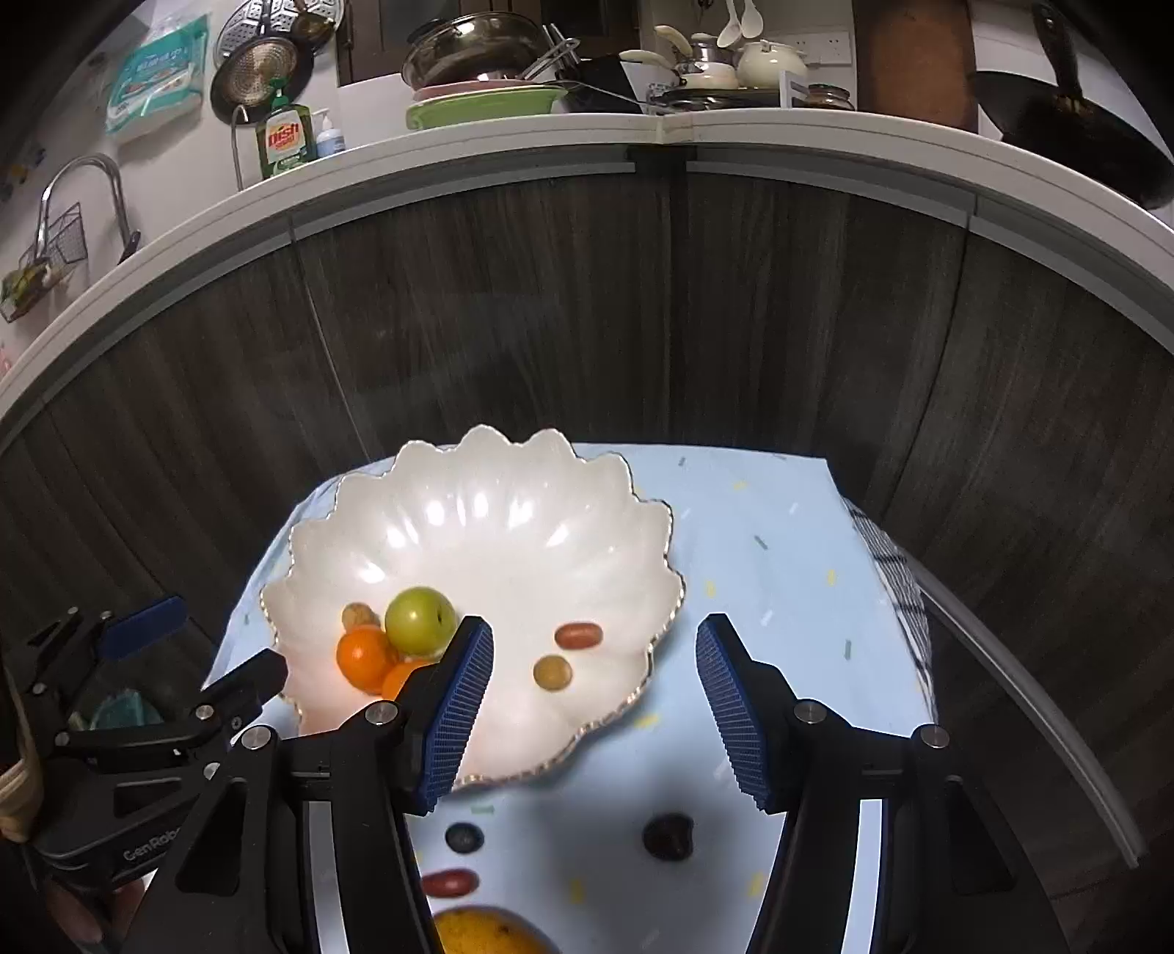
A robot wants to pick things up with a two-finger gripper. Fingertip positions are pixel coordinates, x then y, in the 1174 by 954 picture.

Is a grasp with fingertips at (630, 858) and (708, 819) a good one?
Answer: Yes

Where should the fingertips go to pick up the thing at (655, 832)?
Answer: [[630, 817], [708, 861]]

